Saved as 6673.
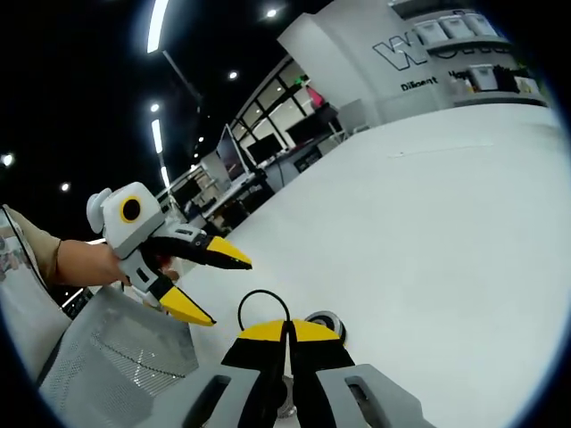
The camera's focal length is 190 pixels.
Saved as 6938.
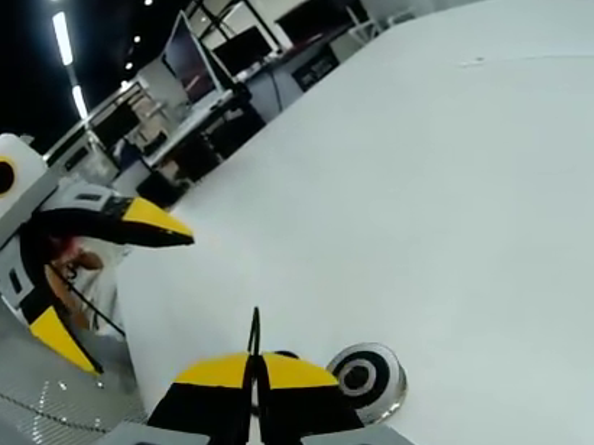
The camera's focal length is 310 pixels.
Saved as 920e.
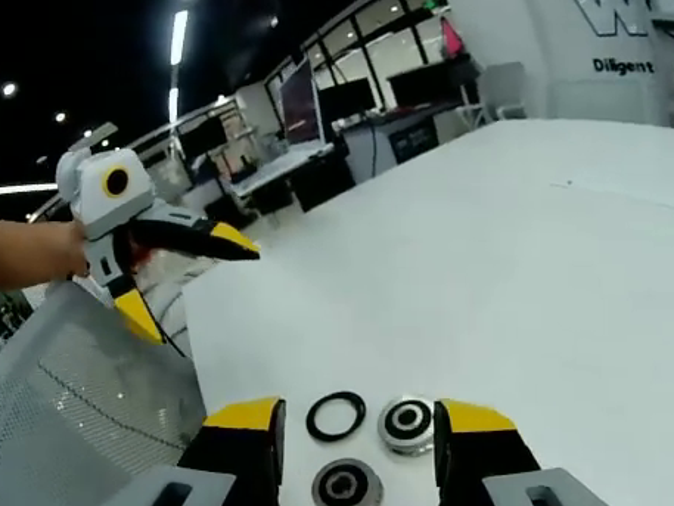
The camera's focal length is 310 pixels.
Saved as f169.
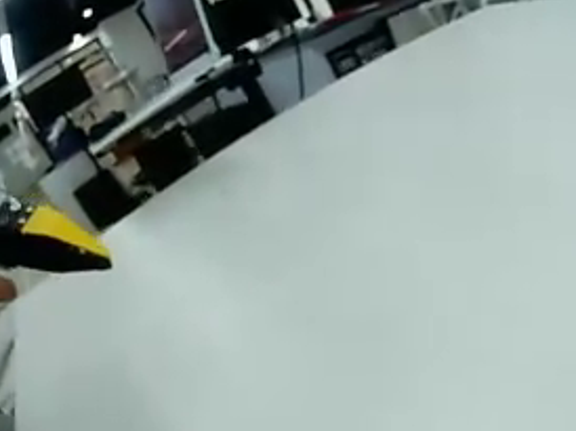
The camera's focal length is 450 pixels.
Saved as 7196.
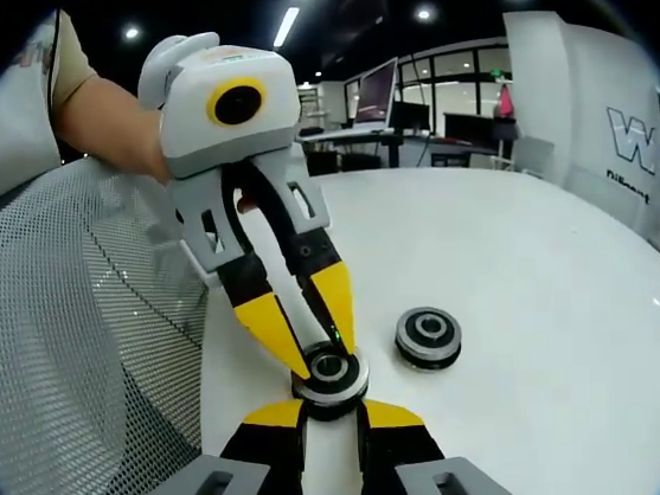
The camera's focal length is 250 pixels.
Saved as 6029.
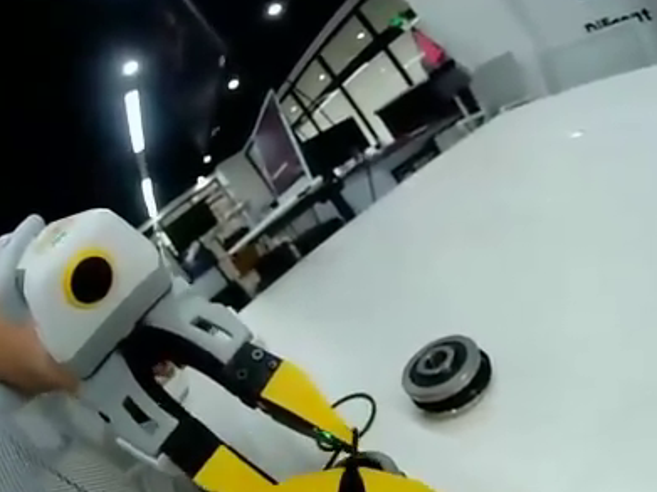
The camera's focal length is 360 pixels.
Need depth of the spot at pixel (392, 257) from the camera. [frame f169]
23.9 cm
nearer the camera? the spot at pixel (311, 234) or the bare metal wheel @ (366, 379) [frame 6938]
The bare metal wheel @ (366, 379)
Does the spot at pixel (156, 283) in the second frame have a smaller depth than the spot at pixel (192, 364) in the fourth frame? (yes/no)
No
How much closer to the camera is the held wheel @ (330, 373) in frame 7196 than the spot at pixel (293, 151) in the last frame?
65.7 cm
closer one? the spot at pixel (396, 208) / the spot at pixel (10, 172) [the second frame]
The spot at pixel (10, 172)
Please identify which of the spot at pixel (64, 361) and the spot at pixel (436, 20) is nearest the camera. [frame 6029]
The spot at pixel (64, 361)
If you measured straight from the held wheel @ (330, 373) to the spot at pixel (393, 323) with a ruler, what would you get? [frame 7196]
6.8 cm
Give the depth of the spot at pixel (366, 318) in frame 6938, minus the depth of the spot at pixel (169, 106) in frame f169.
-49.2 cm
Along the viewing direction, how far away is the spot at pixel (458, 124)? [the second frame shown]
26.8 cm
